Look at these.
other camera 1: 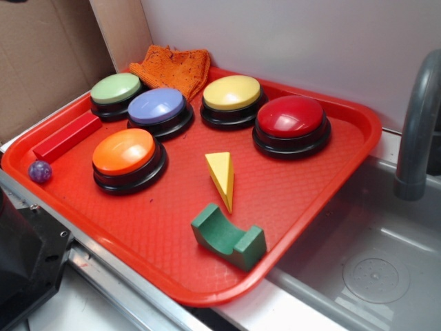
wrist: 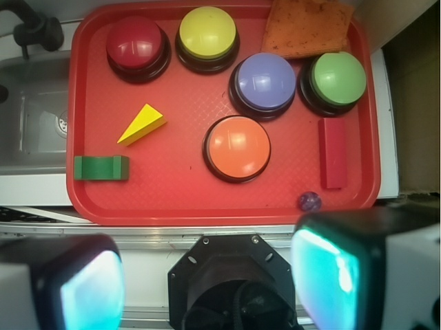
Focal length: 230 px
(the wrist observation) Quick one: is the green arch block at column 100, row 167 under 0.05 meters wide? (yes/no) yes
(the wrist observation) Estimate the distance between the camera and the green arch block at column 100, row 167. Somewhere near 0.278 meters.
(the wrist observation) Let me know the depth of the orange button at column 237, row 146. Looks like 0.264 meters.
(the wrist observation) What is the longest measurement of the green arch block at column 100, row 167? Probably 0.066 meters.
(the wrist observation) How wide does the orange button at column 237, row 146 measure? Around 0.079 meters across.
